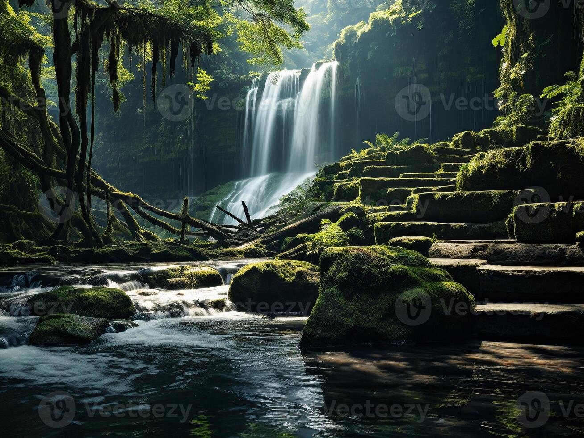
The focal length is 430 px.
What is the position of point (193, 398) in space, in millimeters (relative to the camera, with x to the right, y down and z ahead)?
(-863, 1570, 3738)

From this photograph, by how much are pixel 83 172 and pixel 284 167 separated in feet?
73.6

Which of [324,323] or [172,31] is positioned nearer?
[324,323]

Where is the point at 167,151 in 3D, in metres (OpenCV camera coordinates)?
(-11.27, -6.10, 38.35)

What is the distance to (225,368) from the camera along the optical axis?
461cm

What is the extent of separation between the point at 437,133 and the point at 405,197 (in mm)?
17664

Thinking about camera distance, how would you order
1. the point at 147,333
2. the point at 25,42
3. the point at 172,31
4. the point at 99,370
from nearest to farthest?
the point at 99,370 < the point at 147,333 < the point at 172,31 < the point at 25,42

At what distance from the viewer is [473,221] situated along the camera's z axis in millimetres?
7844

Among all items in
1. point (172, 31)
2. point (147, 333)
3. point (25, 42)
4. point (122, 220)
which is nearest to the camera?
point (147, 333)

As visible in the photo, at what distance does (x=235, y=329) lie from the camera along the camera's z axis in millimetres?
6583

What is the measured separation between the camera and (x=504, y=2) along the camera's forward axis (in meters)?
16.6

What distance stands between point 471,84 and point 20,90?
24126 millimetres

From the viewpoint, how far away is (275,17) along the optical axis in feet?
38.2

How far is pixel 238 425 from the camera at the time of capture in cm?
318

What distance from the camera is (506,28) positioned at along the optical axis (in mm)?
18189

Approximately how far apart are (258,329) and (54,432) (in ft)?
12.4

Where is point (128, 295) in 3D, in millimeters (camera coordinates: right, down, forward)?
(-3212, 1496, 8289)

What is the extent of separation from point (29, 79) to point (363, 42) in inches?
837

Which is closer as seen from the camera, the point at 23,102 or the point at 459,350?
the point at 459,350

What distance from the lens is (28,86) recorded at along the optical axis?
56.4 ft

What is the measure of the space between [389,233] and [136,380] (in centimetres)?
567

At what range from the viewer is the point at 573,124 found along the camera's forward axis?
9.96m

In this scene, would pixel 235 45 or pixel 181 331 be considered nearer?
pixel 181 331
